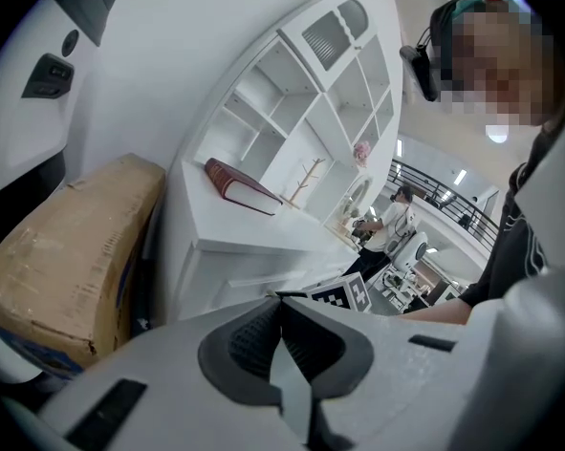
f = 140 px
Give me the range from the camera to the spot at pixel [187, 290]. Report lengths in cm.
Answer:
16.2
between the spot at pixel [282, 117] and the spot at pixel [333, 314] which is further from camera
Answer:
spot at pixel [282, 117]
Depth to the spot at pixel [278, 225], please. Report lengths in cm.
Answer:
34.6
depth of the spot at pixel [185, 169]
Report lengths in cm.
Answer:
28.9
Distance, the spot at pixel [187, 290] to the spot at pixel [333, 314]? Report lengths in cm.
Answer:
18.3
